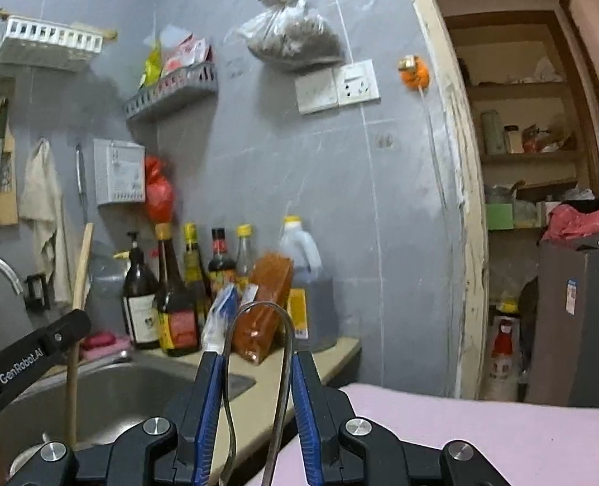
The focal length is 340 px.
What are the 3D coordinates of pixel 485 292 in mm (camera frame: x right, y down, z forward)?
(358, 85, 582)

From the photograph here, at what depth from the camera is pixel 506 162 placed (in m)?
1.58

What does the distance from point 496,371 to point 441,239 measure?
1.12 metres

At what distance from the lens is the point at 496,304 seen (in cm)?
158.9

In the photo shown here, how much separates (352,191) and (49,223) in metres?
0.61

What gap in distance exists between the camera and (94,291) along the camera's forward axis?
67.2 centimetres

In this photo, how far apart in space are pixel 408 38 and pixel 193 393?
70.5 cm

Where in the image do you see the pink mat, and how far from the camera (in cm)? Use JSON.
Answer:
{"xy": [507, 442], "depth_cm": 26.8}

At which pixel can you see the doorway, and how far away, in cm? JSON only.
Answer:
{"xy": [535, 180], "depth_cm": 151.2}

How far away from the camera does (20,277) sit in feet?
1.75

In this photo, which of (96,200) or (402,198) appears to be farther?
(96,200)

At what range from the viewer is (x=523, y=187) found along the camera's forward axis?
1.49 metres

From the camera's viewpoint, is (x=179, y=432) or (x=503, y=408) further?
(x=503, y=408)

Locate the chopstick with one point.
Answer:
[81,277]

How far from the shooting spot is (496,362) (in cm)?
131.0

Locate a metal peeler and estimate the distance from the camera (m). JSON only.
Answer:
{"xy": [255, 431], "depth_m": 0.366}

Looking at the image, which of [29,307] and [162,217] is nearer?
[29,307]

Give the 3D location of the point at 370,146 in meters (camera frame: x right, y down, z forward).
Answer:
(0.138, -0.185, 0.632)

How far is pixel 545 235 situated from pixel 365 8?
4.393 ft

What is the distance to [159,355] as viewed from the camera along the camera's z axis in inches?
25.53

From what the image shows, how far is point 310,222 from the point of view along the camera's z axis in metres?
0.71
